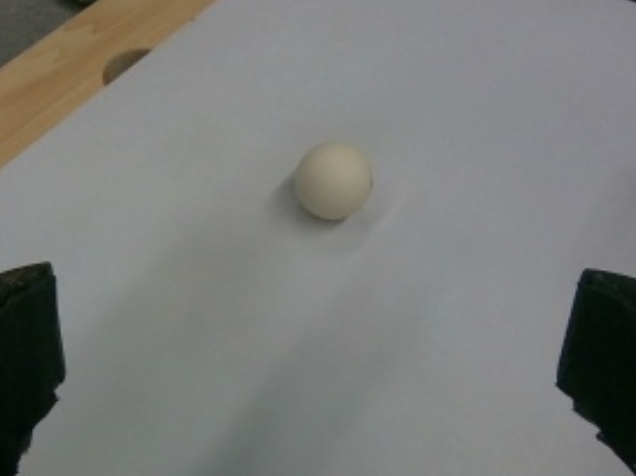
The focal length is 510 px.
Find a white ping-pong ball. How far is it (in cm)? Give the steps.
Location: (334, 176)
Endpoints: (306, 208), (360, 154)
Size in pixels = √((360 - 306)² + (208 - 154)²) = 76 px
Real size ≈ 3.8 cm
Depth = focal length × real size / size in pixels = 510 × 3.8 / 76 = 25.5 cm
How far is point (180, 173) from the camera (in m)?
0.296
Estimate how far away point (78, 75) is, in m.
0.367
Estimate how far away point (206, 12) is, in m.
0.365
